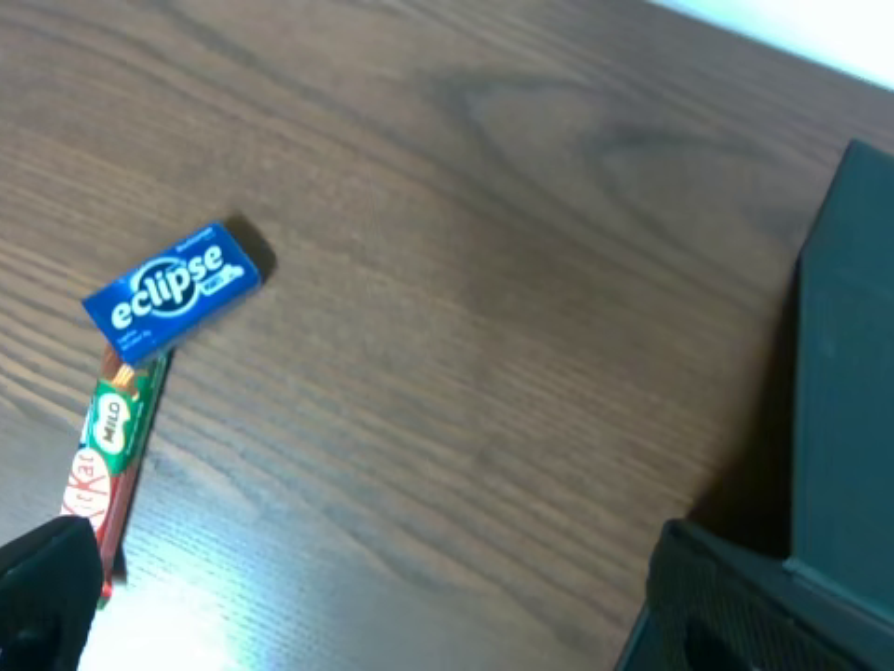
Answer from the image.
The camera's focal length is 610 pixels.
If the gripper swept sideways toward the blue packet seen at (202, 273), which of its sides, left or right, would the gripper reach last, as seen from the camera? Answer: left
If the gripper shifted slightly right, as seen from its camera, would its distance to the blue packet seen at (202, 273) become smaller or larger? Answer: larger
